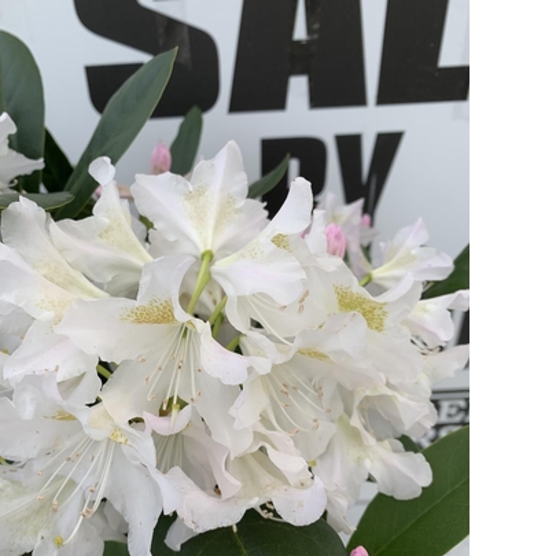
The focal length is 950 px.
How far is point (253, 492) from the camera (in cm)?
29.3
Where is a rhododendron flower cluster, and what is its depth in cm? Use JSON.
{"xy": [191, 365], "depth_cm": 29.1}
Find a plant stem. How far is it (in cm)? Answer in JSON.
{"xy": [201, 280], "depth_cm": 29.0}
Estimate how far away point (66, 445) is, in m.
0.301
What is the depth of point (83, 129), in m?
0.457
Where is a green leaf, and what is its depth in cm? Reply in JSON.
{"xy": [120, 125], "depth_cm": 38.0}
